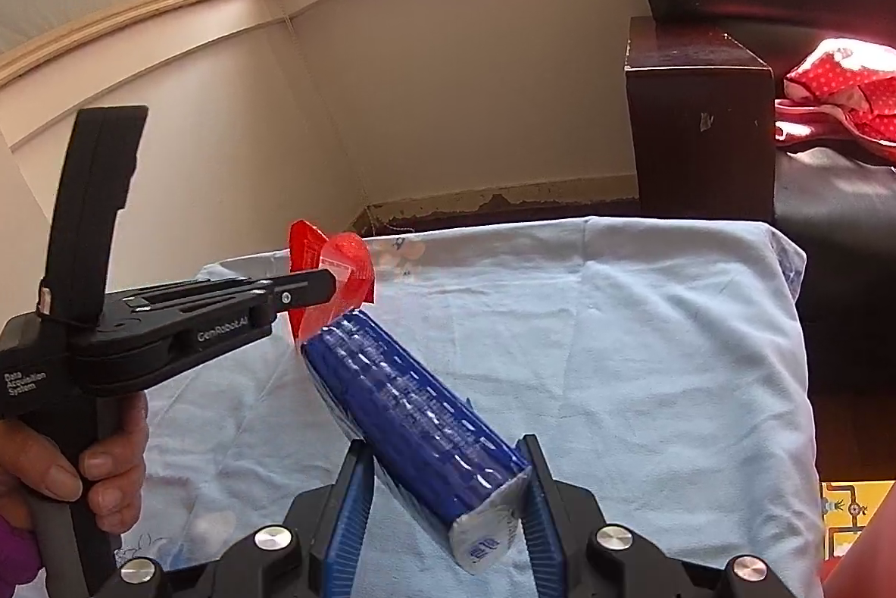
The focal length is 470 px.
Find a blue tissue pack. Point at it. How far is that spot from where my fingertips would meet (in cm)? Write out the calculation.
Where the fingertips would meet: pixel (446, 459), depth ~ 12.9 cm
Blue tissue pack: pixel (442, 461), depth ~ 10.1 cm
Forward = object depth - fingertip depth = 10.1 - 12.9 = -2.8 cm
Right of the fingertips ~ -0.1 cm
Down from the fingertips ~ -0.8 cm
Distance = sqrt(forward**2 + right**2 + down**2) = sqrt((-2.8)**2 + (-0.1)**2 + (-0.8)**2) = 2.9 cm
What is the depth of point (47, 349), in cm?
11.8
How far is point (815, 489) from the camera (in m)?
0.139
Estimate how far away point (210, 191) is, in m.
1.011
